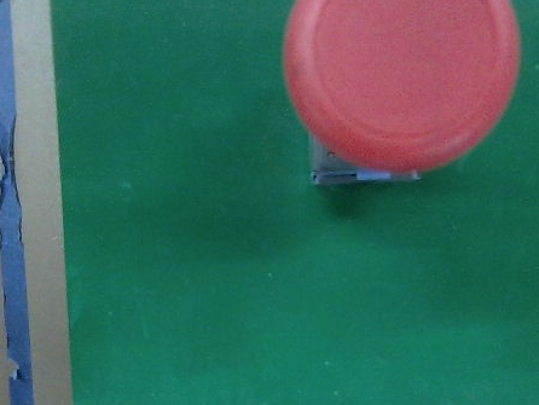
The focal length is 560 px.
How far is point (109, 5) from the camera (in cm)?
15.7
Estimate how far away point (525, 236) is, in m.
0.16
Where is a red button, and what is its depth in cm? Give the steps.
Pixel: (401, 41)
Edge pixels: (284, 62), (517, 62)
Apparent span = 517 - 284 = 233 px
True span ≈ 4.8 cm
Distance from the camera = focal length · true span / apparent span = 560 · 4.8 / 233 = 11.5 cm
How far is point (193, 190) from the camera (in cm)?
16.1
